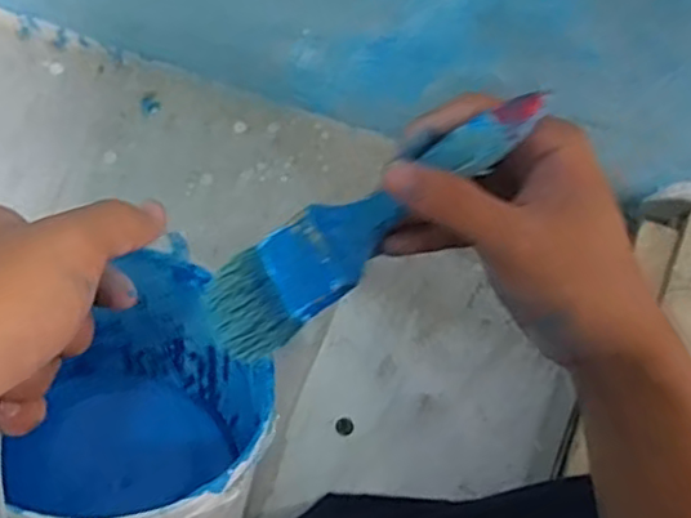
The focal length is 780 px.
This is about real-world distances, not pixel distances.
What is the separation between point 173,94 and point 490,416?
0.436 m

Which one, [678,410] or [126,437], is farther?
[126,437]

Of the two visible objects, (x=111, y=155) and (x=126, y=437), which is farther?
(x=111, y=155)

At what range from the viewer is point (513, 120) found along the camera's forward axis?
1.056ft

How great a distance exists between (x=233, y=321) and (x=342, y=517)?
0.997 feet

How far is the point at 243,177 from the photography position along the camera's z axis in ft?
2.454

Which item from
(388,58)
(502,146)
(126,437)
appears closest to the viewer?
(502,146)

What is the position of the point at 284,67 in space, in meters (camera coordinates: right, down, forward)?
(-0.055, -0.170, 0.692)

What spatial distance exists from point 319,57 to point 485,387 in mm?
316

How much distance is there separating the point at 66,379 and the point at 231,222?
27.6 centimetres

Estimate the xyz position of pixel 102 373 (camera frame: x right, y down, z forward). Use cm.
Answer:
(-16.1, 7.6, 51.2)

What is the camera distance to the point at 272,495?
0.651 metres

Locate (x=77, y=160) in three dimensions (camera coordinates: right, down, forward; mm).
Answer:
(-264, -97, 763)

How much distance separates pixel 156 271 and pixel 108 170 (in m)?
0.322

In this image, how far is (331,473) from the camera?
654 millimetres

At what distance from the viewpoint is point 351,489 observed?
64.9cm

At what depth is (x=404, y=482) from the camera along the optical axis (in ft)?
2.140

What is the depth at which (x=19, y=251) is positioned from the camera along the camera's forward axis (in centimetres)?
21.1

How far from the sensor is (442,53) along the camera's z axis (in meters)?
0.586

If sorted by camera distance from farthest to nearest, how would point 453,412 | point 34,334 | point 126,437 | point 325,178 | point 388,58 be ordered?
1. point 325,178
2. point 453,412
3. point 388,58
4. point 126,437
5. point 34,334

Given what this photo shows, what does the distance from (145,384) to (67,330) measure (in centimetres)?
31.4

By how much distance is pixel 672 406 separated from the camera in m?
0.336

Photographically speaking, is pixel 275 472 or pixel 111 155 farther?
pixel 111 155
